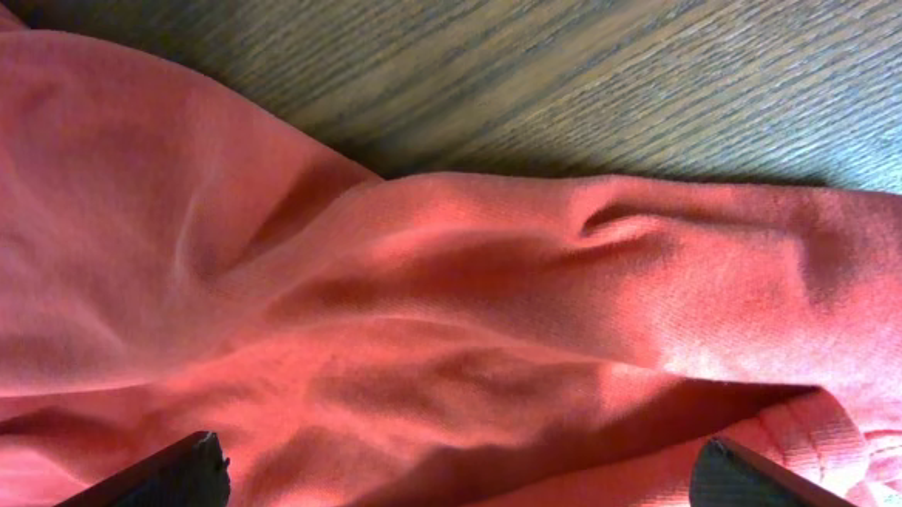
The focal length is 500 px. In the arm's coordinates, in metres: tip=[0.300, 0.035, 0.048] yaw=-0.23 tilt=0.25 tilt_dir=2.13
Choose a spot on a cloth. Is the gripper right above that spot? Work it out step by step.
Cloth: at (465, 348)
Going straight down, the gripper lands at: (492, 347)
Gap right in the picture: about -0.009 m
Gap up in the picture: about -0.002 m
Picture right, in the arm's axes = (cos(yaw), sin(yaw)) = (cos(-0.23), sin(-0.23)) = (0.974, -0.228)
Picture up, in the arm's axes = (-sin(yaw), cos(yaw)) = (0.228, 0.974)
Move = gap right * picture right + gap up * picture up = -0.009 * (0.974, -0.228) + (-0.002) * (0.228, 0.974) = (-0.009, 0.000) m
Goal = tip + move = (0.300, 0.035) + (-0.009, 0.000) = (0.291, 0.035) m
Distance to move = sqrt((-0.009)^2 + 0.000^2) = 0.009 m
Lined up (within 0.02 m)? 0.009 < 0.02, so yes
